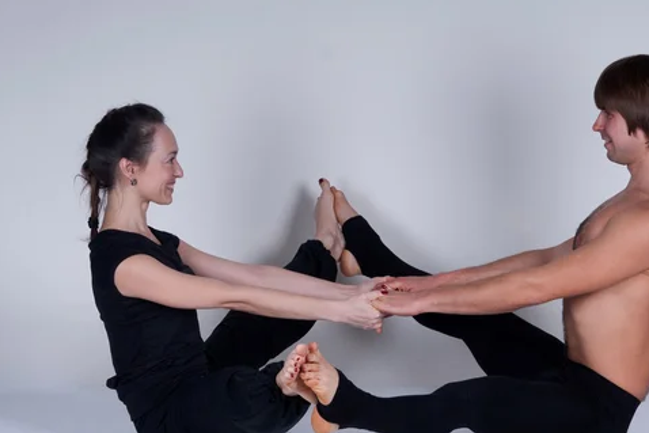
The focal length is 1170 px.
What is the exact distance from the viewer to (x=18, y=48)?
4896 mm

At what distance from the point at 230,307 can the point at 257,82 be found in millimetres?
1516

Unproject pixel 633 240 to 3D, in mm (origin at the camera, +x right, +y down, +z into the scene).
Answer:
(880, 69, 3306)

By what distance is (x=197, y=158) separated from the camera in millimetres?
4865

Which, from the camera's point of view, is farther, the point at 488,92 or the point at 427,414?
the point at 488,92

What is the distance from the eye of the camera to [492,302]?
11.3 feet

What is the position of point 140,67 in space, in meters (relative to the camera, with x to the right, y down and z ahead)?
(-0.76, -0.62, 4.87)

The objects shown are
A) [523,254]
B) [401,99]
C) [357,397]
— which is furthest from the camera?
[401,99]

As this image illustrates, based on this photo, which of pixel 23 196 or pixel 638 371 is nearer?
pixel 638 371

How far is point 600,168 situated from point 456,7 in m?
0.89

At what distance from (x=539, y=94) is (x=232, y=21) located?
4.25 feet

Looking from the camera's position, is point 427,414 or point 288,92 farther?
point 288,92

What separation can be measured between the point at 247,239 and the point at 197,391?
4.92ft

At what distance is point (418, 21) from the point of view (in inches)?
189

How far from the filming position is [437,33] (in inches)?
188

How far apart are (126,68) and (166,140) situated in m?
1.30

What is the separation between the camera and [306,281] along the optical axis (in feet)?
13.7

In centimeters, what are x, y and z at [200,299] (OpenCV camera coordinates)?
(-37, 25, 349)

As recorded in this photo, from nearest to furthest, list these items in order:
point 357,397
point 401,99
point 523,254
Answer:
point 357,397 → point 523,254 → point 401,99

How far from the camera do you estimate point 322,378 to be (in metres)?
3.13

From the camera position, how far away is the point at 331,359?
494 centimetres

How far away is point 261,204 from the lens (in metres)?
4.87

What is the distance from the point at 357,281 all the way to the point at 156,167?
1437mm
